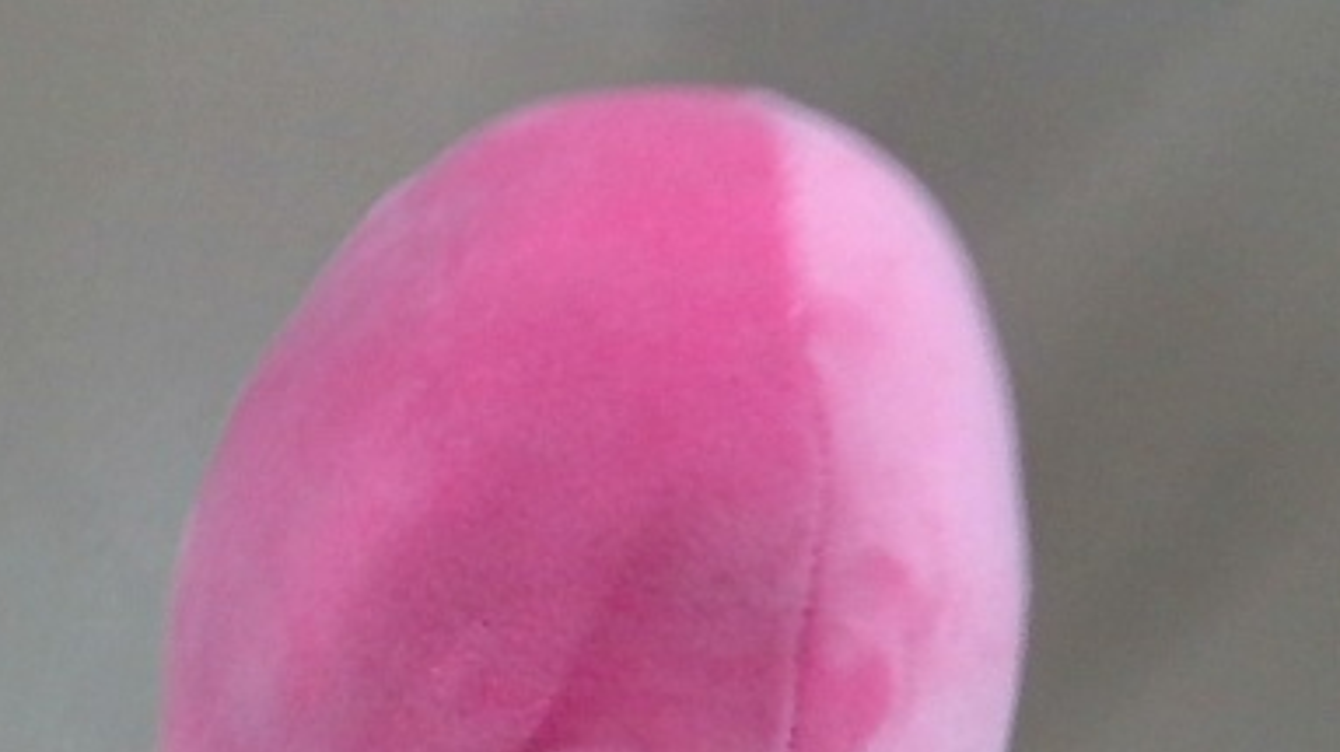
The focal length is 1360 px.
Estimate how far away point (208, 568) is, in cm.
18.3
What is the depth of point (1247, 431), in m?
0.487
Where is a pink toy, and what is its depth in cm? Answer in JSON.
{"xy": [607, 515], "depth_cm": 16.1}
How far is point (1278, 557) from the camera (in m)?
0.507
